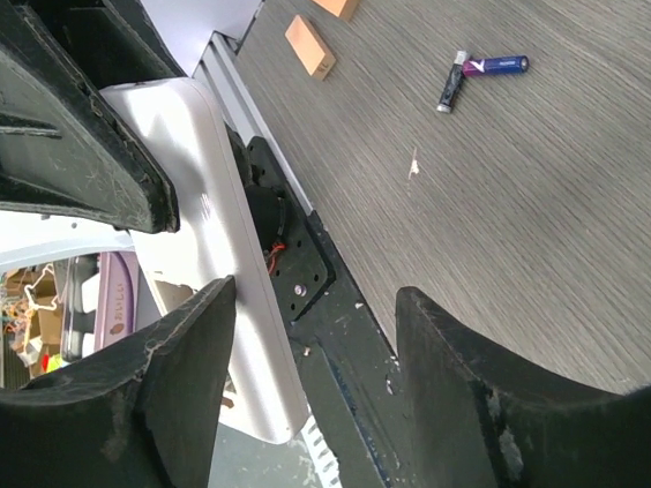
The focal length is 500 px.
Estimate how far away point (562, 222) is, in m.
0.281
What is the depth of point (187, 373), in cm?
9.6
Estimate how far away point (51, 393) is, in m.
0.063
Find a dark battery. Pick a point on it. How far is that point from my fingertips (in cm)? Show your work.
Where the fingertips would meet: pixel (313, 292), depth ≈ 14.9 cm
Dark battery: pixel (455, 79), depth ≈ 34.0 cm
Ahead = object depth − fingertip depth = 34.0 − 14.9 = 19.1 cm
Right of the fingertips ≈ 9.3 cm
Down from the fingertips ≈ -12.4 cm
Distance = √(ahead² + right² + down²) = √(19.1² + 9.3² + (-12.4)²) = 24.6 cm
